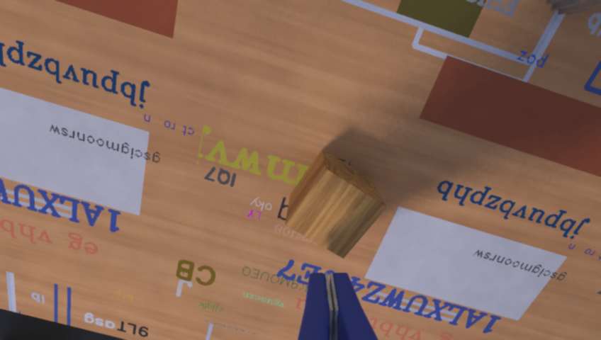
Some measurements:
The offset in depth of the point at 327,263 relative to the point at 407,69 is 1.5in.
The camera's distance to the point at 178,137 is greater than its distance to the cube at pixel 334,205 by 1.0in.
The photo places the point at 426,214 at a depth of 6.0in.
Between the point at 502,302 and the point at 218,170, the nearer to the camera turns out to be the point at 218,170.
Measured from the camera, the point at 16,297 is 7.2in away.
A straight line from the cube at pixel 334,205 to the point at 218,170 would be 2.7in long.
